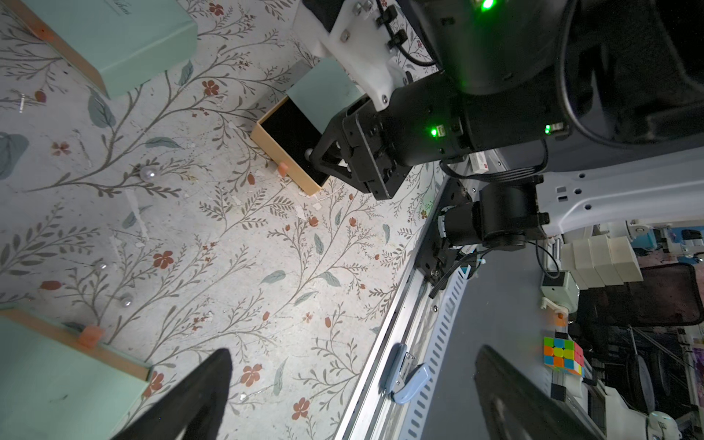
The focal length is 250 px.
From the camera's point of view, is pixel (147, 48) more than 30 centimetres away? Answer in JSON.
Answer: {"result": false}
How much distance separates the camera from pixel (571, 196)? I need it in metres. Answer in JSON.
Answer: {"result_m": 0.270}
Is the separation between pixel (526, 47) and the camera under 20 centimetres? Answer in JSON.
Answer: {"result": true}
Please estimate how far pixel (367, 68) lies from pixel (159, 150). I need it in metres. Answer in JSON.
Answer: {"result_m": 0.190}
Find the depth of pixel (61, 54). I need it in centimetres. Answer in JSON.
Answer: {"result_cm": 18.8}
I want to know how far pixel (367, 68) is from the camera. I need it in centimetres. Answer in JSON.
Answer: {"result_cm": 16.4}
